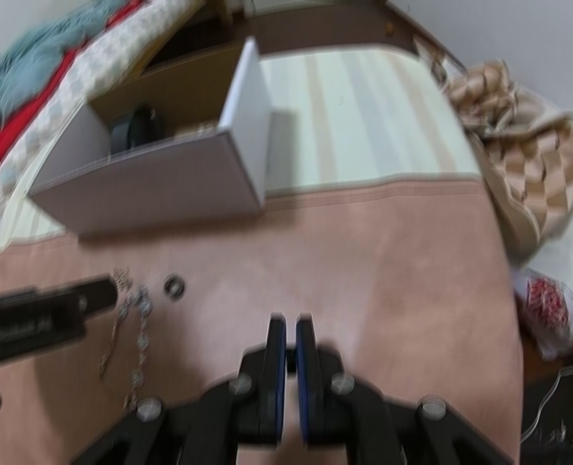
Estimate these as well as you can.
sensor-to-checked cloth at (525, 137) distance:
0.43 meters
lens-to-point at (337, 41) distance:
1.22 meters
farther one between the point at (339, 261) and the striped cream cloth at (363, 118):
the striped cream cloth at (363, 118)
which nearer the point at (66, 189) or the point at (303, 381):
the point at (303, 381)
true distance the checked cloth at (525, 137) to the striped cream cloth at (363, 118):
0.49 meters
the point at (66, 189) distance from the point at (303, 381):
0.18 meters
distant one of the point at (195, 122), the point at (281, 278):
the point at (195, 122)
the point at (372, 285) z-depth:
0.15 meters
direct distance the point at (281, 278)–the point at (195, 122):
0.18 meters
